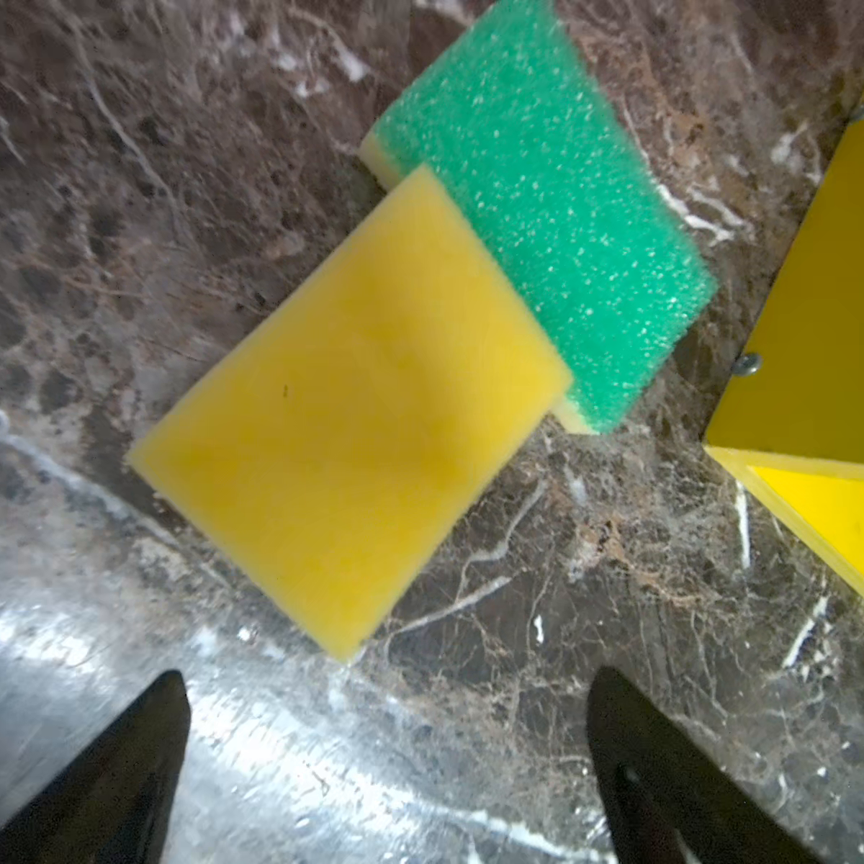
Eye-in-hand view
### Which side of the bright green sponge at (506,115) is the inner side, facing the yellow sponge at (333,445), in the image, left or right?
Left

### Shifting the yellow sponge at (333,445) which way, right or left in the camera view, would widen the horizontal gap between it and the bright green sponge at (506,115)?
Left

